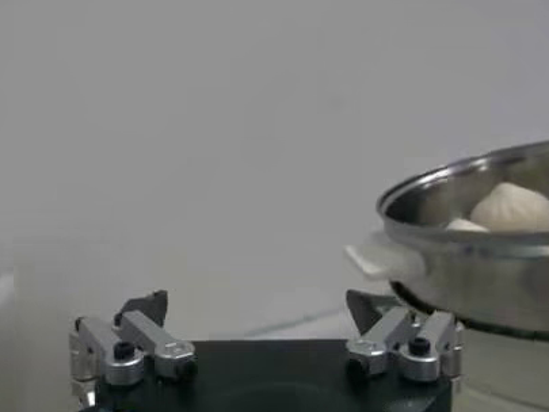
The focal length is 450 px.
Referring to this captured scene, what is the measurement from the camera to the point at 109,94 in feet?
2.069

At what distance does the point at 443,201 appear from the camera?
1.637ft

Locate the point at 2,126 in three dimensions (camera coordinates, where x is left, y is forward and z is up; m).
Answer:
(0.403, 0.618, 0.117)

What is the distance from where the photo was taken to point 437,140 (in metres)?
0.710

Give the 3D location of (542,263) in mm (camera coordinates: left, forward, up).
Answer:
(-159, 279, -34)

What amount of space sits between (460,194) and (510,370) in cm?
22.6

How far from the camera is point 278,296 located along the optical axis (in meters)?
0.721

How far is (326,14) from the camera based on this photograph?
25.77 inches

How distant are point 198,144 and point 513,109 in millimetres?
490

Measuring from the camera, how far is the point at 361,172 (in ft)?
2.305

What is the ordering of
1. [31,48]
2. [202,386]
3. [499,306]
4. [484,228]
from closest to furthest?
[202,386]
[499,306]
[484,228]
[31,48]

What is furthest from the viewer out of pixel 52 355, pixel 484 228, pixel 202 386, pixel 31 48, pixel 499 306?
pixel 52 355

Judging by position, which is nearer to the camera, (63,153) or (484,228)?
(484,228)

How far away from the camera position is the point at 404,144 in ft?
2.309

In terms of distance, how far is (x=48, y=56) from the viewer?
61.0 cm

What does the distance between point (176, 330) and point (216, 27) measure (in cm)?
47.0

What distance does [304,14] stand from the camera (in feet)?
2.133

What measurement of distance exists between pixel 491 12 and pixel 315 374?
2.313ft

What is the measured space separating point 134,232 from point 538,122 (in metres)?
0.653

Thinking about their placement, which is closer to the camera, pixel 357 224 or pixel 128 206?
pixel 128 206

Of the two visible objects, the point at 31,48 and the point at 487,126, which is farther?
the point at 487,126

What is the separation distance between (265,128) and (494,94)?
0.358 metres

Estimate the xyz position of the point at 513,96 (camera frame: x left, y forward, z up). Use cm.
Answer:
(-36.6, 71.4, 16.9)
